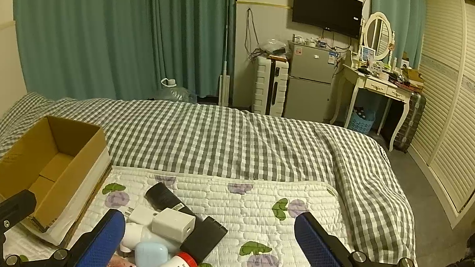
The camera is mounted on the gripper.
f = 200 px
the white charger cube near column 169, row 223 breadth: 2.3 in
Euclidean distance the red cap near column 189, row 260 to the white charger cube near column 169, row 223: 2.4 in
